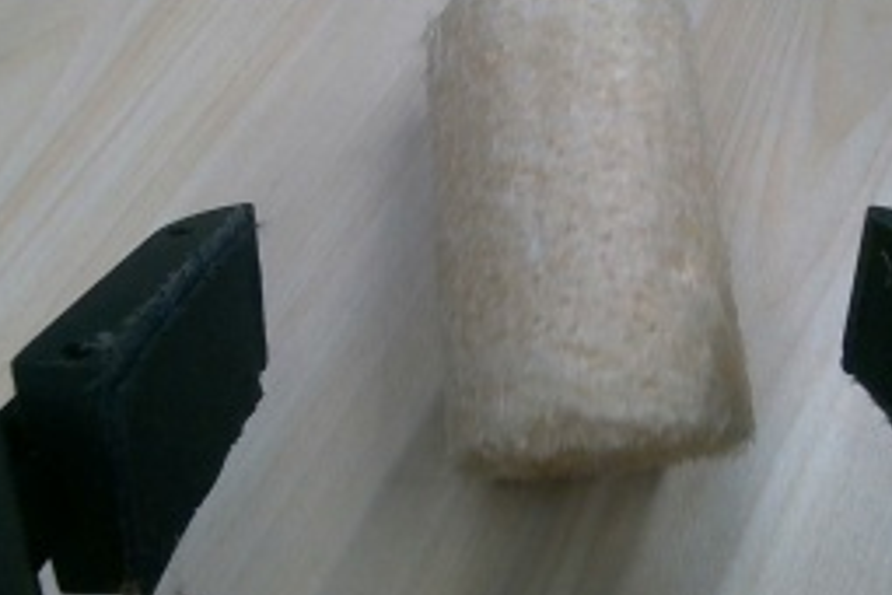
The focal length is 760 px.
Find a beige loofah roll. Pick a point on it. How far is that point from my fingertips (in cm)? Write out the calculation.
Where the fingertips would meet: at (558, 243), depth ≈ 11.2 cm
Beige loofah roll: at (596, 348), depth ≈ 9.9 cm
Forward = object depth - fingertip depth = 9.9 - 11.2 = -1.3 cm
Right of the fingertips ≈ 0.4 cm
Down from the fingertips ≈ 1.3 cm
Straight-line distance = √(forward² + right² + down²) = √((-1.3)² + 0.4² + 1.3²) = 1.9 cm
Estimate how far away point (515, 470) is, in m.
0.113
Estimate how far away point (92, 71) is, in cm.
17.3
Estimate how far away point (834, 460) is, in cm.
13.9
